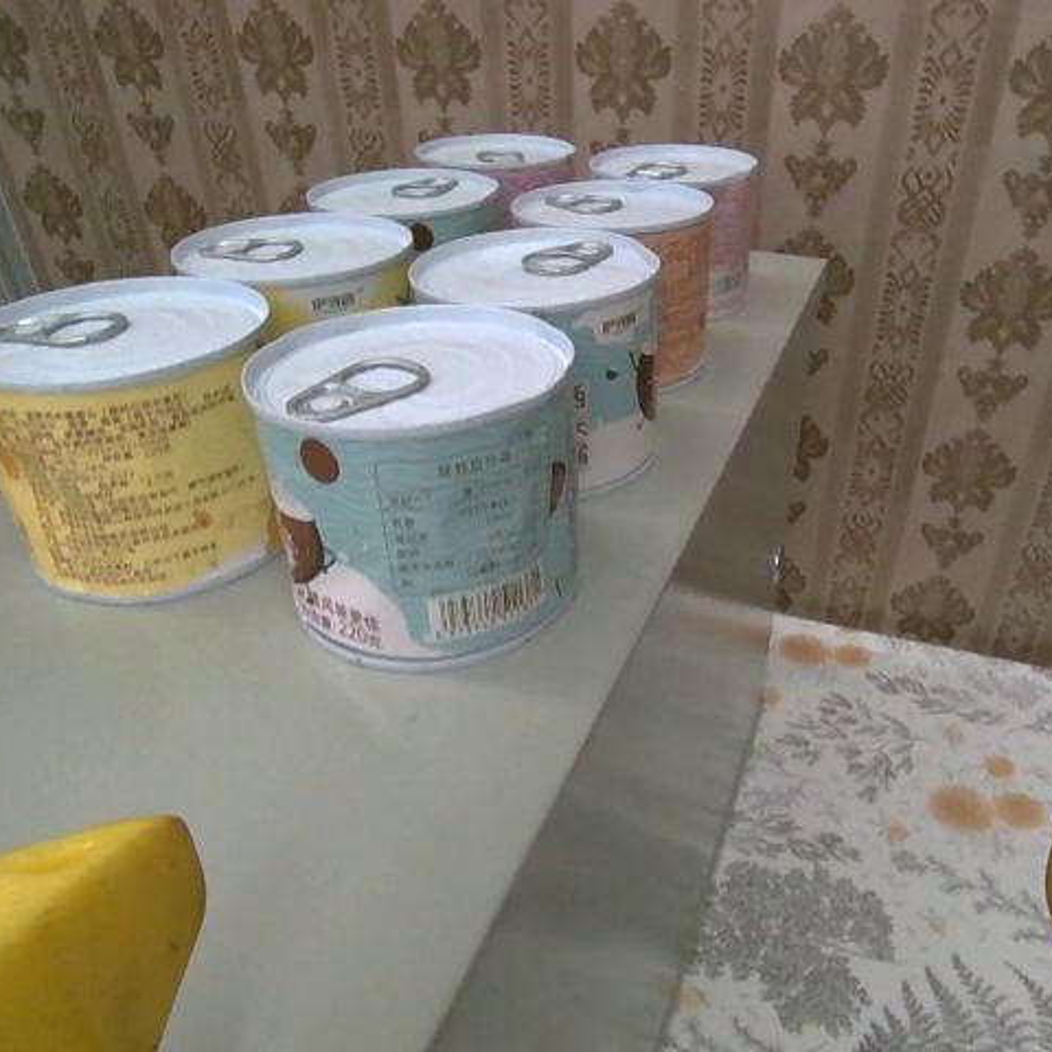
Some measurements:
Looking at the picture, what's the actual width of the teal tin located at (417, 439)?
6.7cm
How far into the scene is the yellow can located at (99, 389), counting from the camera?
19.0cm
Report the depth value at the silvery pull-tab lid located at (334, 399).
18.2cm
